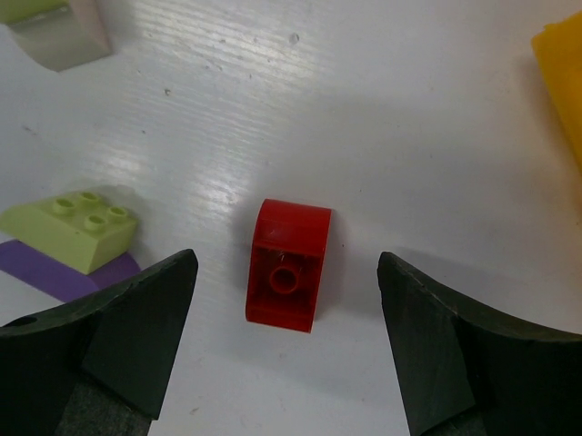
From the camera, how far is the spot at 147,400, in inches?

I'd say 4.2 in.

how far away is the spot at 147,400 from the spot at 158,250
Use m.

0.088 m

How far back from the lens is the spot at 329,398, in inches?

Approximately 7.6 in.

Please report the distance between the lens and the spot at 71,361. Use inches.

It's about 2.8 in away.

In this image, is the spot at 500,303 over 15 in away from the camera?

Nope

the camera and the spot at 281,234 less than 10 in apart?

Yep

